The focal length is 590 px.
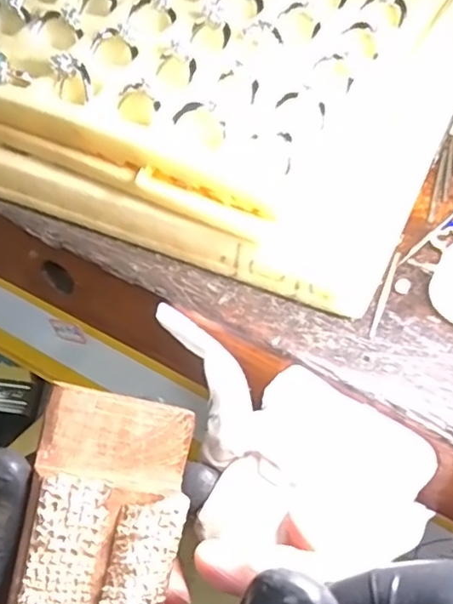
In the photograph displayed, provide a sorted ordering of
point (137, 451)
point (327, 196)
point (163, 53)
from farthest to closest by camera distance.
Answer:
point (163, 53) → point (327, 196) → point (137, 451)

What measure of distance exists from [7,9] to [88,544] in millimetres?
218

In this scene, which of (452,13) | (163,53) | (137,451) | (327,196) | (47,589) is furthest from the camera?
(452,13)

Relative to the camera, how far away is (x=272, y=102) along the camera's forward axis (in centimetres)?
23.1

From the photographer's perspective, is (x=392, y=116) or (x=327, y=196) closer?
(x=327, y=196)

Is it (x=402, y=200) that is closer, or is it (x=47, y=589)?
(x=47, y=589)

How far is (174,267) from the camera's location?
0.226 metres

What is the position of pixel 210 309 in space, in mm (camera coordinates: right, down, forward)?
(-6, 5, 214)

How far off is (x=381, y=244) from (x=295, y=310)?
4.3 centimetres

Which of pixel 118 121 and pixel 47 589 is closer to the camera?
pixel 47 589

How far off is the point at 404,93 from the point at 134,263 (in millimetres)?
129

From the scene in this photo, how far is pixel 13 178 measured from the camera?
239 millimetres

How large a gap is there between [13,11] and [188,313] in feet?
0.486

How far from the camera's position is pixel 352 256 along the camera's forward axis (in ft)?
0.730

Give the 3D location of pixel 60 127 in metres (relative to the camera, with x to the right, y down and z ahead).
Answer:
(-0.060, -0.058, 0.226)

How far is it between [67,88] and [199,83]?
49 mm

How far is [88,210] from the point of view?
0.765 ft

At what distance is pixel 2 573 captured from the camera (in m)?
0.155

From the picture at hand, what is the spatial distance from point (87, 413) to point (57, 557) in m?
0.044

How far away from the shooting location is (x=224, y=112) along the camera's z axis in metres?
0.224

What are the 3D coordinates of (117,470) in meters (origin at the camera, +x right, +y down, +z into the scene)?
(-0.035, 0.053, 0.175)

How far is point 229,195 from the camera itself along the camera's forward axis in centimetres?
21.0

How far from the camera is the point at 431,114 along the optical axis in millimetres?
280
